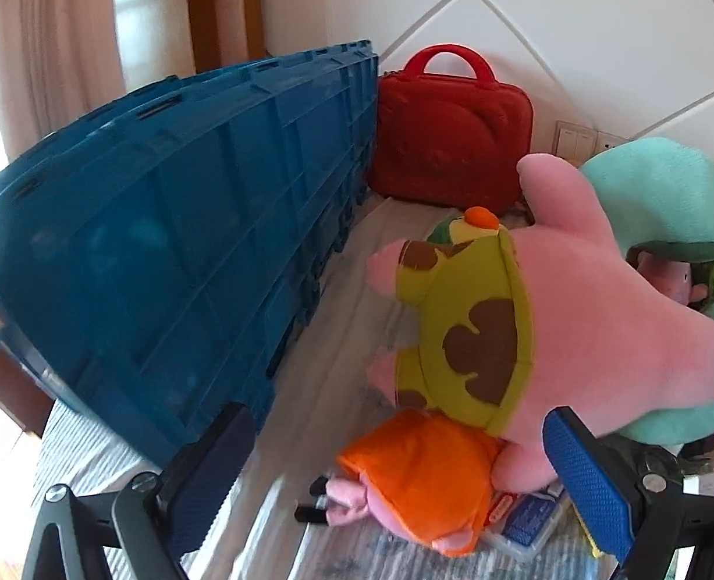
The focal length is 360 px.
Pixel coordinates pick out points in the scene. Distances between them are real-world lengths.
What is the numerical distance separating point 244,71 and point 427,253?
0.179 m

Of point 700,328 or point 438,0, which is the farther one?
point 438,0

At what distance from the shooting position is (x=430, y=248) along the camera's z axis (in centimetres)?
22.9

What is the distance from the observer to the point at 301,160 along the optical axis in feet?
0.898

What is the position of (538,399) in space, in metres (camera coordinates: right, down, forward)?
(0.101, 0.062, 0.176)

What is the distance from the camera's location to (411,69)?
0.522 m

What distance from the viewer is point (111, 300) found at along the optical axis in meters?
0.121

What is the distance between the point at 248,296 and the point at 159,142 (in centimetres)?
11.8

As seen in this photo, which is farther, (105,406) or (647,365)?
(647,365)

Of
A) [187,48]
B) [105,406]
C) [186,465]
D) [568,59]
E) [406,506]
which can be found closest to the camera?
[186,465]

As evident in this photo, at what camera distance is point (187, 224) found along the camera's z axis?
160 millimetres

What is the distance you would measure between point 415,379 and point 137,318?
176 mm

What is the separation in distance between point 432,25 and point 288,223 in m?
0.554

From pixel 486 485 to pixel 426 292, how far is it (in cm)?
15.2

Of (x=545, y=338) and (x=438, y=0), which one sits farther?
(x=438, y=0)

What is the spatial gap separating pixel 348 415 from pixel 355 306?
15.5 centimetres

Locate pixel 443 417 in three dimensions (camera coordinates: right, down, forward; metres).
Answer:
(0.062, 0.094, 0.246)

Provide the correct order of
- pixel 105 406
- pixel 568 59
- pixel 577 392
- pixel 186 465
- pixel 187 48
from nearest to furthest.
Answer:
1. pixel 186 465
2. pixel 105 406
3. pixel 577 392
4. pixel 568 59
5. pixel 187 48

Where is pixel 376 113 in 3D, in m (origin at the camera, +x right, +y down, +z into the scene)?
(0.026, -0.283, 0.523)

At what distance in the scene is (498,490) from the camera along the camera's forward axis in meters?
0.230

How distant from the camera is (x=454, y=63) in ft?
1.730

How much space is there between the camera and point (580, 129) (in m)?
0.531

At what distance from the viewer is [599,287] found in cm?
16.6
